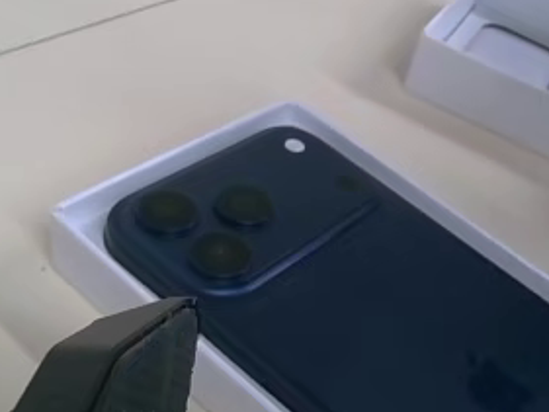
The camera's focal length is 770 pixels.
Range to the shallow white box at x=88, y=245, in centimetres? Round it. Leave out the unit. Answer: 19
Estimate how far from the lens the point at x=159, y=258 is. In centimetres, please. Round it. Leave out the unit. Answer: 19
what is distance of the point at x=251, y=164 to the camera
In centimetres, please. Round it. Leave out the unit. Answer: 22
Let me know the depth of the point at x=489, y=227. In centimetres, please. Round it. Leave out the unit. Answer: 25
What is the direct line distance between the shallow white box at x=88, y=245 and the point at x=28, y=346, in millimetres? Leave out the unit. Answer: 28
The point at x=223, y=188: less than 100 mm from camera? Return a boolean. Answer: false
